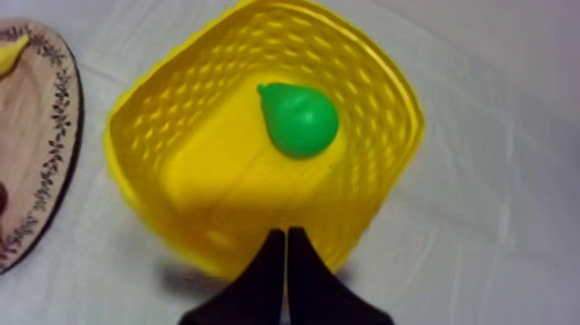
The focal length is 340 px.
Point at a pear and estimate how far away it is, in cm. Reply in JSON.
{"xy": [300, 120], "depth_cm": 27.6}
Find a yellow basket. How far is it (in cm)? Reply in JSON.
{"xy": [148, 165], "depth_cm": 25.5}
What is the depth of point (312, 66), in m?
0.31
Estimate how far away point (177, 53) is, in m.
0.21
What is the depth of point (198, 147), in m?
0.30
